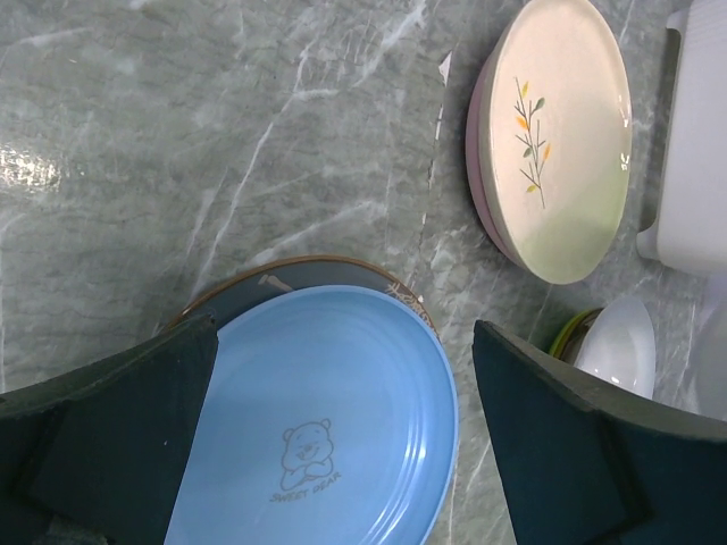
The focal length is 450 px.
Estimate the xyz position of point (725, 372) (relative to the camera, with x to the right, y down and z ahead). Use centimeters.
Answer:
(54.9, 14.7, 66.4)

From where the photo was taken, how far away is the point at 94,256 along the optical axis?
19.4 centimetres

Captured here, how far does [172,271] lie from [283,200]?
0.229 ft

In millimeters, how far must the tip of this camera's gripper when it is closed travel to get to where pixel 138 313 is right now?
114

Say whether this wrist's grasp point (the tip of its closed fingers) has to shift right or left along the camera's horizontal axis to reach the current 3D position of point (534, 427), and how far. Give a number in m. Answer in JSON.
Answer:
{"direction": "right", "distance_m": 0.043}

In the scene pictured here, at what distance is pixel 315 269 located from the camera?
0.23m

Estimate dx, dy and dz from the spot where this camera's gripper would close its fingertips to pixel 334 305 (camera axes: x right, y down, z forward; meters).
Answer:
(-0.009, -0.001, 0.089)

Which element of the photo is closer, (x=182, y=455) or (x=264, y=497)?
(x=182, y=455)

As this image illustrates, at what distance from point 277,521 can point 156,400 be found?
173mm

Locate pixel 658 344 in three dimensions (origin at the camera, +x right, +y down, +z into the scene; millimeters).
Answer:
(387, 90, 574)

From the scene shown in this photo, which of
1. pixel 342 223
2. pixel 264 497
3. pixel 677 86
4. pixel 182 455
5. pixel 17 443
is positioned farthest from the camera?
pixel 677 86

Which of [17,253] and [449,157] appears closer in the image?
[17,253]

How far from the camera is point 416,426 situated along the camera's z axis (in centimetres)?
29.1

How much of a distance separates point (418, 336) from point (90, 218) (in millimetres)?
182

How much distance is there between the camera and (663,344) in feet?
1.92

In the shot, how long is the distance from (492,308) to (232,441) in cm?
22.7

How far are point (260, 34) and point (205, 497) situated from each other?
236 mm

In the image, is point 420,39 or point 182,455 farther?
point 420,39

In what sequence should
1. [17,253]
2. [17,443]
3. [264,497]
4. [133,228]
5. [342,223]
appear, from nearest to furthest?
[17,443]
[17,253]
[133,228]
[264,497]
[342,223]

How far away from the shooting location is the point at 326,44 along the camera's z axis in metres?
0.25

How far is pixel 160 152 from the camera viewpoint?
0.675 ft

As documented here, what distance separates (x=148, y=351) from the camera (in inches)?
4.22

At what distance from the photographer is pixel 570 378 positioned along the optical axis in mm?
94

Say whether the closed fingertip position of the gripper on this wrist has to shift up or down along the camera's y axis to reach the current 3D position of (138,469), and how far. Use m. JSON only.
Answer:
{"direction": "down", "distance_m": 0.026}

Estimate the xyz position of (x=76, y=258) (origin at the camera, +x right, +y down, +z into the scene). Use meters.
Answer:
(-0.123, -0.007, 0.190)

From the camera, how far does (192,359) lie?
0.13 metres

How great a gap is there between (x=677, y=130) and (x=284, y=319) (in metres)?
0.49
